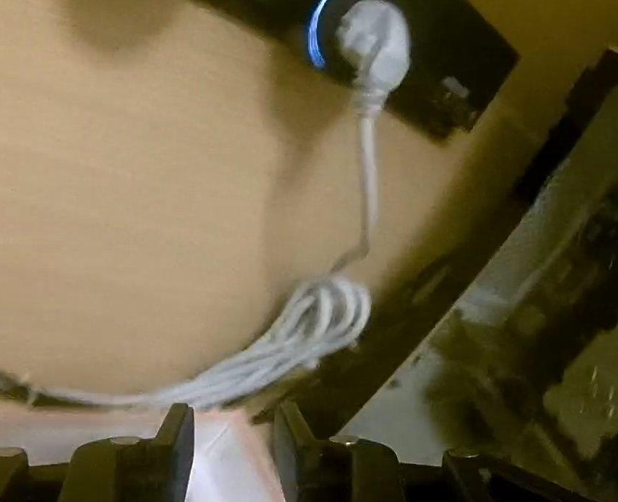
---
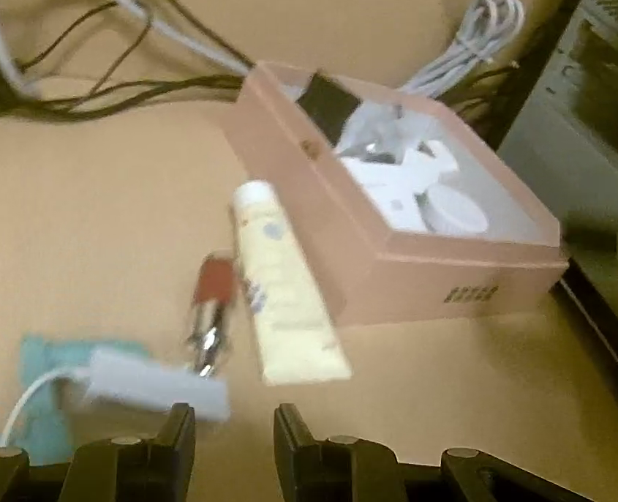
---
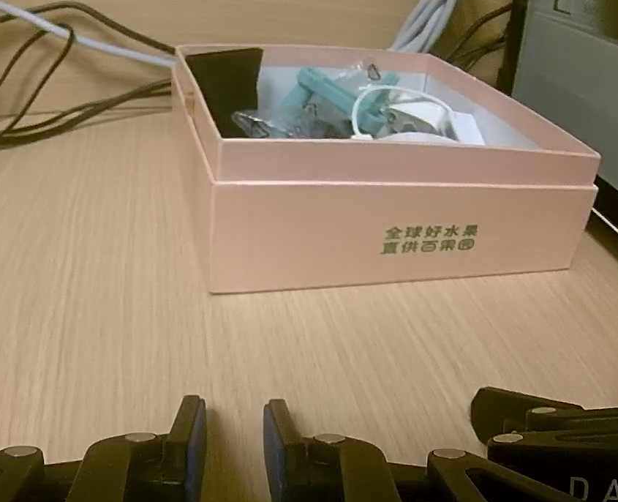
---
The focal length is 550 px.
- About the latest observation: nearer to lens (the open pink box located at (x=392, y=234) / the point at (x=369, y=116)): the open pink box located at (x=392, y=234)
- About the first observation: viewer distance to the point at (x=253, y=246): 38 cm
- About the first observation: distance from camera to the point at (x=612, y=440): 27 cm
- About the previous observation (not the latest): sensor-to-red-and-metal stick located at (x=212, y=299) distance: 26 cm
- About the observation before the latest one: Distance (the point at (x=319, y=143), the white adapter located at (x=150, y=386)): 18 cm
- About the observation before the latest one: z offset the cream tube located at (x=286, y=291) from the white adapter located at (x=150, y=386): 9 cm
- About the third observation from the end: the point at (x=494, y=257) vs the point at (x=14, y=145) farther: the point at (x=494, y=257)
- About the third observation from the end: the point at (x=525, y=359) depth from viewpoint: 36 cm
